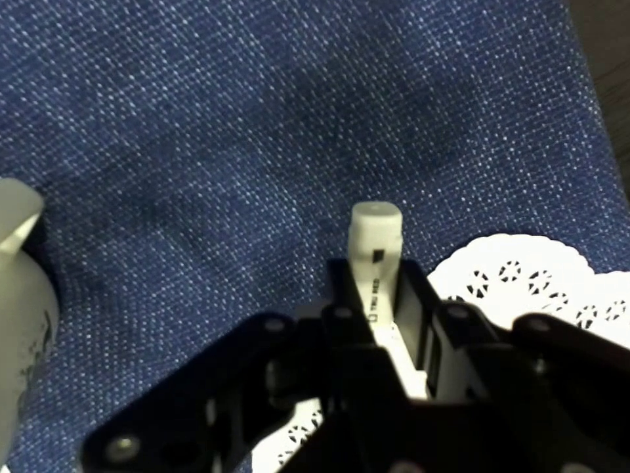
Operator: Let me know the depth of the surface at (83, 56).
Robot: The camera is 184 mm from the surface at (83, 56).
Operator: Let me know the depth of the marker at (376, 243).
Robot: The camera is 166 mm from the marker at (376, 243).
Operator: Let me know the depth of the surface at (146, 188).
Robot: The camera is 207 mm from the surface at (146, 188).
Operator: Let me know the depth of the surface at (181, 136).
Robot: The camera is 203 mm from the surface at (181, 136).
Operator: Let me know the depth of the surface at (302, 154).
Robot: The camera is 216 mm from the surface at (302, 154).
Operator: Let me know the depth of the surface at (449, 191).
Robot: The camera is 236 mm from the surface at (449, 191).
